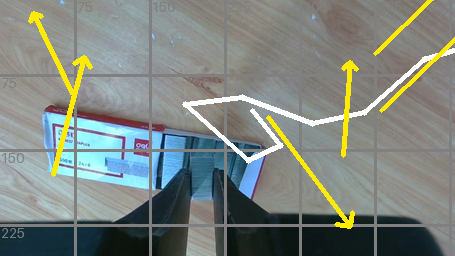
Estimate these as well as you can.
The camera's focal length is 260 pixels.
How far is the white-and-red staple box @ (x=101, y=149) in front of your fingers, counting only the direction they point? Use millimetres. 12
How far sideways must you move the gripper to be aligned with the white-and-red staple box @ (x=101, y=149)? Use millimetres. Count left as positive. 52
